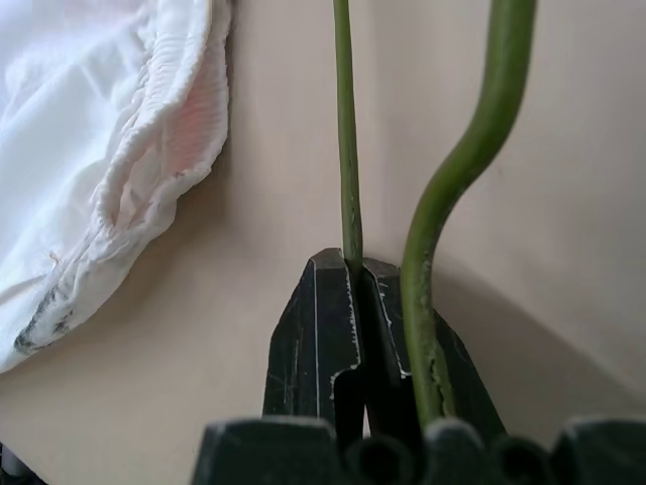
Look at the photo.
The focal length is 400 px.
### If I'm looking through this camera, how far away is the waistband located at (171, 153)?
4.6 inches.

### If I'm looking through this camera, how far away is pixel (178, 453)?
5.2 inches.

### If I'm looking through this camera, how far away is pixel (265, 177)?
4.8 inches.

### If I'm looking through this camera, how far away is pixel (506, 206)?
3.7 inches.

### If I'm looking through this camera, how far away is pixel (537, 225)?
3.5 inches.

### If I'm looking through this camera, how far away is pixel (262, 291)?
4.5 inches.

